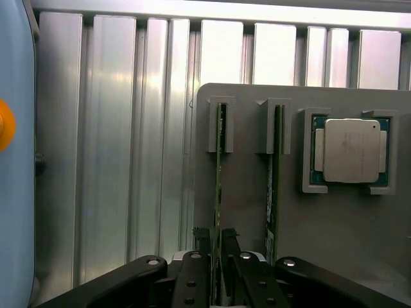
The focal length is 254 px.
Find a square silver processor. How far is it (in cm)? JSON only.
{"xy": [350, 151], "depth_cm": 16.8}
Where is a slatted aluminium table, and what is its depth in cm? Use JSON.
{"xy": [129, 127], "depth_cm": 18.7}
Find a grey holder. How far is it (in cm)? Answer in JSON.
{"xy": [244, 192], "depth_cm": 18.1}
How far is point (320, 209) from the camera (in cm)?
18.2
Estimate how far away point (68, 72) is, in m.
0.185
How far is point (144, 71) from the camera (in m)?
0.189
